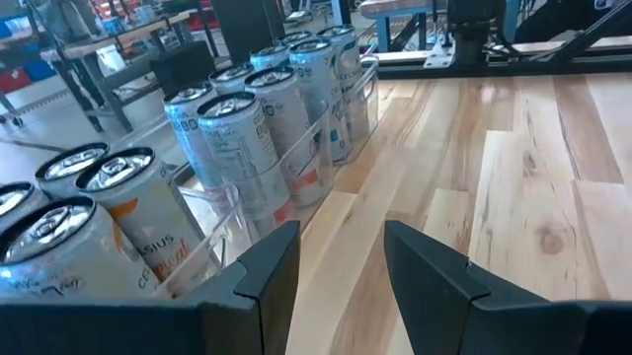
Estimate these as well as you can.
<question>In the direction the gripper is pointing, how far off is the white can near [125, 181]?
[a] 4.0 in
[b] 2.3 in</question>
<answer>a</answer>
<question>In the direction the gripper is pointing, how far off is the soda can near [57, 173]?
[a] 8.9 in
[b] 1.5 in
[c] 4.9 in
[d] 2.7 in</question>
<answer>c</answer>
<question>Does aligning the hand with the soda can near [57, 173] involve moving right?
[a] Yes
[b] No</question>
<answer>b</answer>
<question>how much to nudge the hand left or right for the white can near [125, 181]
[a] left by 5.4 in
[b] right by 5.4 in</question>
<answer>a</answer>
